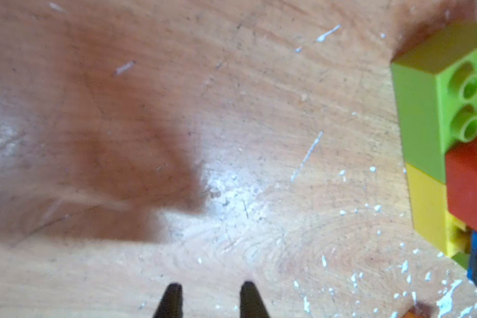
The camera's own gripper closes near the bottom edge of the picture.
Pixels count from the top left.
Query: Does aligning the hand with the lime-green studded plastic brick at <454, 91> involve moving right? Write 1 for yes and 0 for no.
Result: 1
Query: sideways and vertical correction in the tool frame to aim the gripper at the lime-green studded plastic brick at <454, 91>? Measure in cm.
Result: Move 8.4 centimetres to the right and 5.3 centimetres up.
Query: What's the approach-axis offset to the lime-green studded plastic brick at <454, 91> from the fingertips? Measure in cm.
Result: It's 3.4 centimetres.
